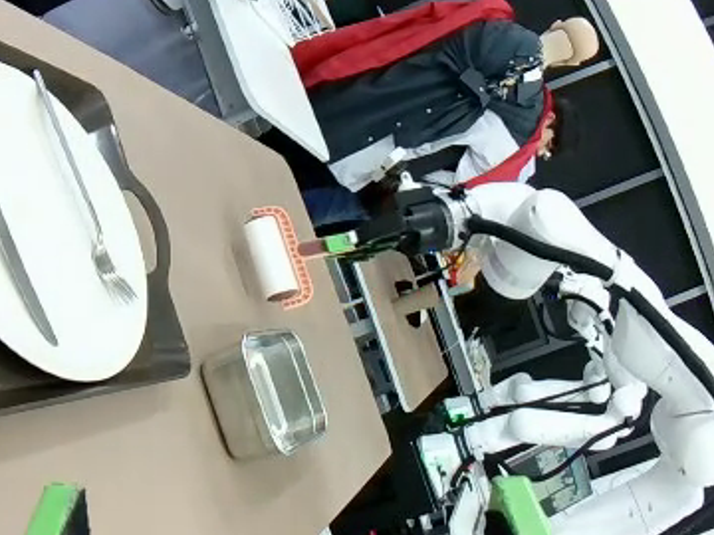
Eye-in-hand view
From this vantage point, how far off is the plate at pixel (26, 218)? 48.3cm
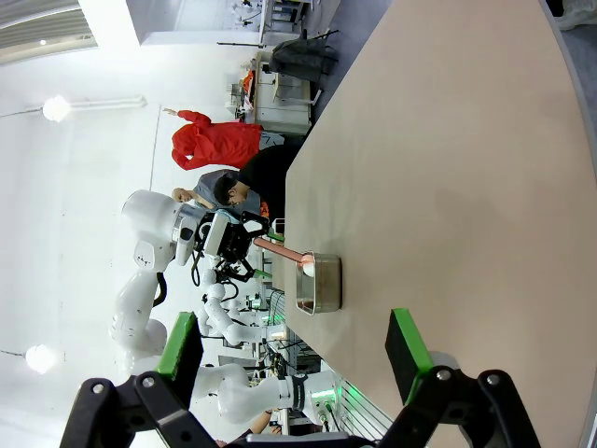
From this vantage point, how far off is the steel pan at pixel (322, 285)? 61.5cm
